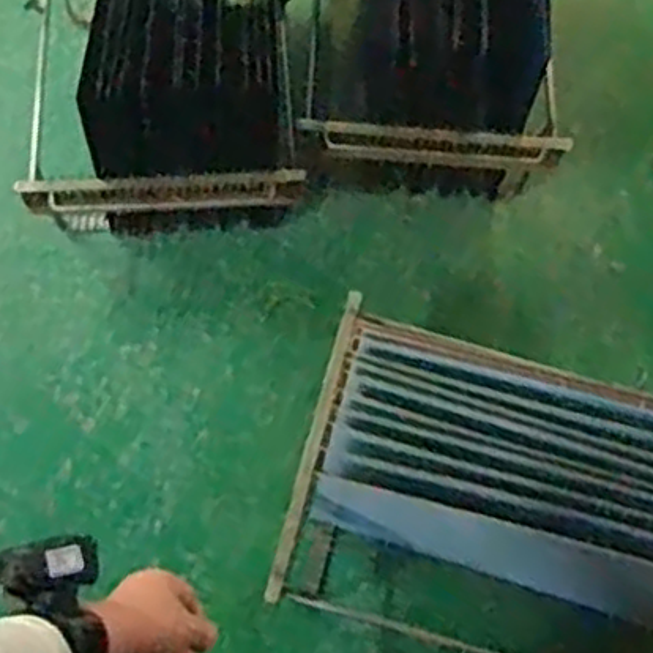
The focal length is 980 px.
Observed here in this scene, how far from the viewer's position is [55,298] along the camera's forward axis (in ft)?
5.202

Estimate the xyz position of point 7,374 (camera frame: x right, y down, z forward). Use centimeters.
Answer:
(-49.5, 7.0, 155.4)

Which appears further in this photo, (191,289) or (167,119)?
(191,289)

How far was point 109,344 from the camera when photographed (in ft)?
5.179

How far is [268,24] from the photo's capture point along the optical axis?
152.5cm

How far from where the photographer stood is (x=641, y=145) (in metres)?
1.691

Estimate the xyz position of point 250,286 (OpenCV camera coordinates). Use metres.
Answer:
(-0.125, -0.069, 1.614)

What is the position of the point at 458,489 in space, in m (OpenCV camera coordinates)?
(0.168, 0.203, 1.296)

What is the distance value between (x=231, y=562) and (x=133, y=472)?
0.643 feet

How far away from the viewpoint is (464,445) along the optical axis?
1.276 m

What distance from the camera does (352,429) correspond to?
125.4 cm

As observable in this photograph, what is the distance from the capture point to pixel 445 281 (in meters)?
1.665

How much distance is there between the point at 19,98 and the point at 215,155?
433 millimetres

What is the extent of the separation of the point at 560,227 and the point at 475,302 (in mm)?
191

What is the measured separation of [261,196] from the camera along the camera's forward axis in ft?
4.779

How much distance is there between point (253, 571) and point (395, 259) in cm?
54.0

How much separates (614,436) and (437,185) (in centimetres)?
56.7

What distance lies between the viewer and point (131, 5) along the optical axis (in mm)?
1324

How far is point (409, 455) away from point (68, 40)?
896 millimetres
